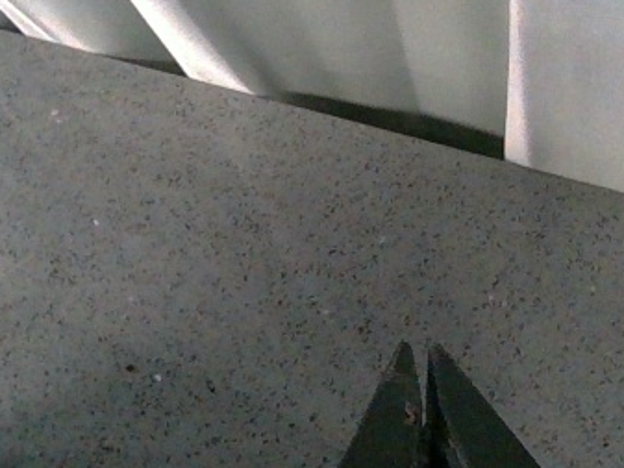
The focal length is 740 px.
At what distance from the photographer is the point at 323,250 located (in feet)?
1.167

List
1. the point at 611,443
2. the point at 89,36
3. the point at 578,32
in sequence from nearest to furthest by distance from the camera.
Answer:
the point at 578,32 → the point at 611,443 → the point at 89,36

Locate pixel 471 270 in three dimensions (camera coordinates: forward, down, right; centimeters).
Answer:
(33.2, 1.6, 7.2)

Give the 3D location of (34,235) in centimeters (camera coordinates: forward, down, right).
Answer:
(40.6, 0.1, -15.1)

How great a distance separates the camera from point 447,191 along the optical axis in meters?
0.352

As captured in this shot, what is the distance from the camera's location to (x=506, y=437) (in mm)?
80

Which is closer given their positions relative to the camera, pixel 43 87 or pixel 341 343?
pixel 341 343

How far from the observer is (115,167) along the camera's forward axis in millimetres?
412

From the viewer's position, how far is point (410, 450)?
77 mm

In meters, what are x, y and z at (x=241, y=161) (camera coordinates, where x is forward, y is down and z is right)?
(0.391, -0.039, -0.037)

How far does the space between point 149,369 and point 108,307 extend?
0.042m

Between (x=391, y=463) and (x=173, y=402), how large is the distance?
280mm

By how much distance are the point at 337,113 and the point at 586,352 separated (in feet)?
0.707

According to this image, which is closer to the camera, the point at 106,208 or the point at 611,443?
the point at 611,443

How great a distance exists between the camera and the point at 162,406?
342 mm

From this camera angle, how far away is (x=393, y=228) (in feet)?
1.151

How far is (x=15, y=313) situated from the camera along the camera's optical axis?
0.386 meters

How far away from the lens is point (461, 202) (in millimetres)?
347

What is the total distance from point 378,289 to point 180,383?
0.101m

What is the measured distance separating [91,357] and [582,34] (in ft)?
0.866

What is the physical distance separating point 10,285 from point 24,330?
29 mm

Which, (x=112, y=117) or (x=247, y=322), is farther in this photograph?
(x=112, y=117)

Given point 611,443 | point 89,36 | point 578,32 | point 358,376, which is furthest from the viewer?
point 89,36
